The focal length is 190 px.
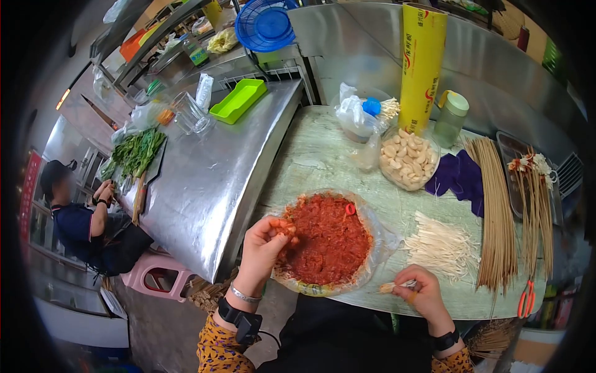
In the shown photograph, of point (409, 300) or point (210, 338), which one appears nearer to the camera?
point (210, 338)

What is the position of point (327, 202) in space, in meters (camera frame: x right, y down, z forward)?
(0.041, 0.011, 0.387)

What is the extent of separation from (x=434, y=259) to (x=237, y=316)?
402mm

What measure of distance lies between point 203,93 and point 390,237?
0.724 m

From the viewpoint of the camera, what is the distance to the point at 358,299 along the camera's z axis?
35.3cm

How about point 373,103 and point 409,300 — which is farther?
point 373,103

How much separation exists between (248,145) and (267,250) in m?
0.270

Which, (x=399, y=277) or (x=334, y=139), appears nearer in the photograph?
(x=399, y=277)

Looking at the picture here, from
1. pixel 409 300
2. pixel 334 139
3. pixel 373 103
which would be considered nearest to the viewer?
pixel 409 300

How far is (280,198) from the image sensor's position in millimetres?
488

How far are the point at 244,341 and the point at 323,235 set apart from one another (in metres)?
0.253

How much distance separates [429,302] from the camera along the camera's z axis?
259 mm

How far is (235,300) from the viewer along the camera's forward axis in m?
0.266

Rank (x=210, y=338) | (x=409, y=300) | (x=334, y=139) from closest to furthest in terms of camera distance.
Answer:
(x=210, y=338), (x=409, y=300), (x=334, y=139)

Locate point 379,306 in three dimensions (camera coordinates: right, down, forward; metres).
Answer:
(0.154, 0.231, 0.338)

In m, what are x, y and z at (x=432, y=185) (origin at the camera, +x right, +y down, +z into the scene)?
(0.314, -0.030, 0.403)

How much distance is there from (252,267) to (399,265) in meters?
0.299

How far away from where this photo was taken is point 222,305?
10.78 inches

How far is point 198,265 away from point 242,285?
0.140 metres

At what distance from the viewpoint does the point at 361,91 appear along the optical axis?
480 mm

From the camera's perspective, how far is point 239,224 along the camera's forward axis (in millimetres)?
378

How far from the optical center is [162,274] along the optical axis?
3.579 feet

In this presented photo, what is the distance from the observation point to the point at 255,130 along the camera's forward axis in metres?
0.464
